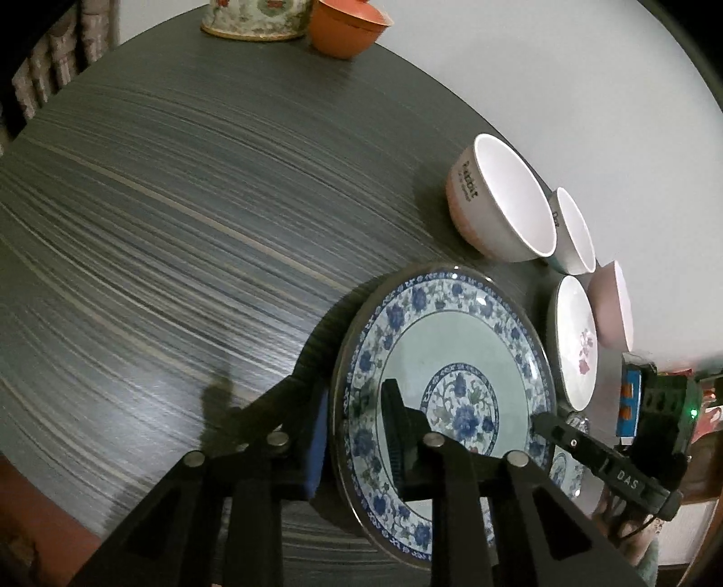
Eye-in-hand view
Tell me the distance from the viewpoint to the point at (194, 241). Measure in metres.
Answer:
0.131m
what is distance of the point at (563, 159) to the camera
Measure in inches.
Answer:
12.8in
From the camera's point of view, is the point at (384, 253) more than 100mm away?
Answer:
Yes
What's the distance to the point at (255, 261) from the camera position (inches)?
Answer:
5.7in
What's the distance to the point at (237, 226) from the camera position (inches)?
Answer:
5.6in
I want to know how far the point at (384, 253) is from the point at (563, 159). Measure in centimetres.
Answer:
42.4cm
